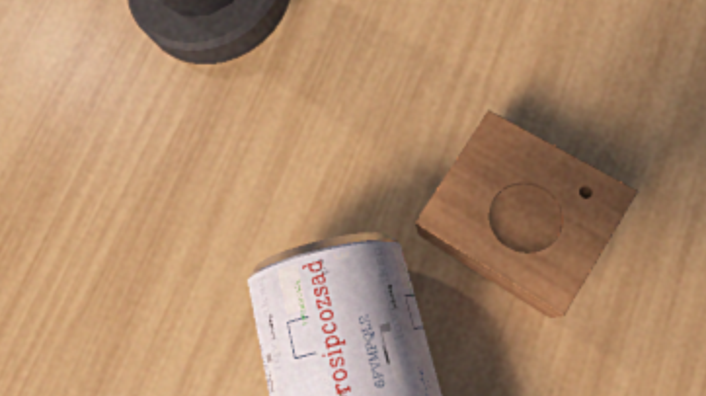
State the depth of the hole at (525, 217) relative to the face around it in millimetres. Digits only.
4
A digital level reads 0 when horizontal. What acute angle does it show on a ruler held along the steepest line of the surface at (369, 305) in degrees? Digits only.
32
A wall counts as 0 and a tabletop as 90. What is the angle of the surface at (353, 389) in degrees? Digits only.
80
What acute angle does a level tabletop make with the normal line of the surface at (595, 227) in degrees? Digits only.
90
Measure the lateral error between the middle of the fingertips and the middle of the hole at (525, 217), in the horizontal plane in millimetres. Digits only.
103
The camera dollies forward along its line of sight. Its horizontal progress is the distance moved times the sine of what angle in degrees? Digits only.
15
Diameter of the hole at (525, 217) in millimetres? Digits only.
30
